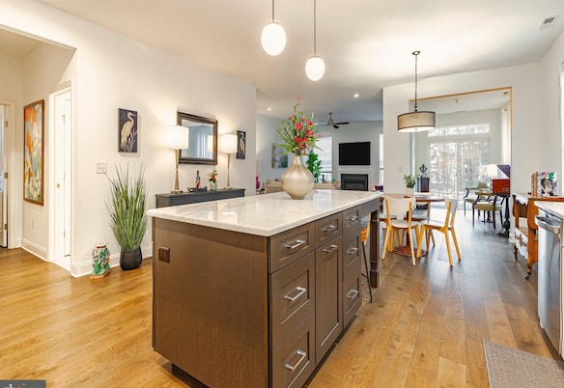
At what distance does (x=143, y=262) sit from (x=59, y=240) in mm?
1056

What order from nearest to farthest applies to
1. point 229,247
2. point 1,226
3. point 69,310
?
point 229,247, point 69,310, point 1,226

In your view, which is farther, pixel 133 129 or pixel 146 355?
pixel 133 129

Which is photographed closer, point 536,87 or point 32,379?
point 32,379

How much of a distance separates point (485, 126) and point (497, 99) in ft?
4.69

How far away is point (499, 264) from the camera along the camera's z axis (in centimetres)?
335

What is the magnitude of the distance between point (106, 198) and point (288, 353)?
9.68ft

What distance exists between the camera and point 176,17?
2964mm

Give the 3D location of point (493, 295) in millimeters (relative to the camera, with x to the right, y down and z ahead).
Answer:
(1929, 926, 2532)

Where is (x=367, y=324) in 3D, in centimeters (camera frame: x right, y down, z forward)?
(63, 97, 208)

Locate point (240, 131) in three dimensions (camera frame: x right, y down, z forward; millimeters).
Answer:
(-764, -1161, 5202)

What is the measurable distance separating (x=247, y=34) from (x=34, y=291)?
3.46m

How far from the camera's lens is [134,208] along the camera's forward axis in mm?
3295

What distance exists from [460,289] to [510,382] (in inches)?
51.3

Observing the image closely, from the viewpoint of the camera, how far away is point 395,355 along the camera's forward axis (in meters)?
1.72

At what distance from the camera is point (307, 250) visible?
4.60 feet

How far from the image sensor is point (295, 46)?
3610 millimetres

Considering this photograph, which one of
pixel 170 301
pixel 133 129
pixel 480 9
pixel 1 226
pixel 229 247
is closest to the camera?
pixel 229 247

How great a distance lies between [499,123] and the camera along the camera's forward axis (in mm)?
7786

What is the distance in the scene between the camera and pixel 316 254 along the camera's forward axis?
148 cm

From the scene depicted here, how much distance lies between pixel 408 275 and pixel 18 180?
5.38 metres

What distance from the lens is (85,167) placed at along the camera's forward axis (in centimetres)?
307

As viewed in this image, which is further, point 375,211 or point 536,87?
point 536,87
